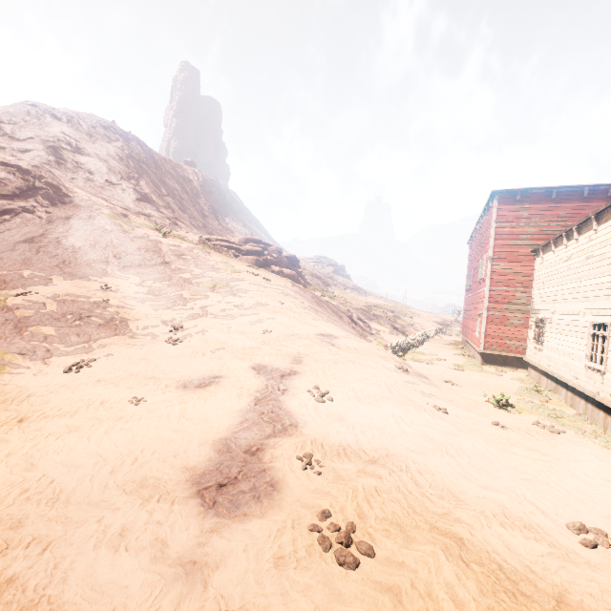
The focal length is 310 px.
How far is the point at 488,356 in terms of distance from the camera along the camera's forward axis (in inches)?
769

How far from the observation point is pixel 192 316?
1277 cm

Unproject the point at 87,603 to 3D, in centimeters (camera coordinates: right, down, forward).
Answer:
(-214, 292, 299)

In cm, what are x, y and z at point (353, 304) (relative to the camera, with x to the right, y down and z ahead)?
(600, -18, 3803)

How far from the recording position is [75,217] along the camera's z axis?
701 inches

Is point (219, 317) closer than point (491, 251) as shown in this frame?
Yes

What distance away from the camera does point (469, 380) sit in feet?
49.2

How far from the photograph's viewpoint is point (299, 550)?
378cm

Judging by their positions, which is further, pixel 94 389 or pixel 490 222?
pixel 490 222

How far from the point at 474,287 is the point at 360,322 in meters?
10.4

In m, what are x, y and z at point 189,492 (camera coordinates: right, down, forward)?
(-1.75, 2.82, 4.62)

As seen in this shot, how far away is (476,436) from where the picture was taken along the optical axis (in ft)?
24.9

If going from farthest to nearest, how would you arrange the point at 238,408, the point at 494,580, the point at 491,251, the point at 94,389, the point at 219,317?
the point at 491,251
the point at 219,317
the point at 94,389
the point at 238,408
the point at 494,580

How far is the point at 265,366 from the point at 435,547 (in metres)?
6.39

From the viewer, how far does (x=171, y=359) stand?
959 centimetres

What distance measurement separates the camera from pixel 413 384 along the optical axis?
34.7ft

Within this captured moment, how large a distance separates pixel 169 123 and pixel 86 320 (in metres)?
84.8

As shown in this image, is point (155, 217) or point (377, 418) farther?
point (155, 217)

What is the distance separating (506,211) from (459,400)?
559 inches

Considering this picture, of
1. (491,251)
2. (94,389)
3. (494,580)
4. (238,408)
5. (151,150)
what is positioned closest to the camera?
(494,580)

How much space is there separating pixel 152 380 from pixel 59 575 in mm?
5414

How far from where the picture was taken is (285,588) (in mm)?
3309

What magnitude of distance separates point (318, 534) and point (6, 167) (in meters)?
25.0
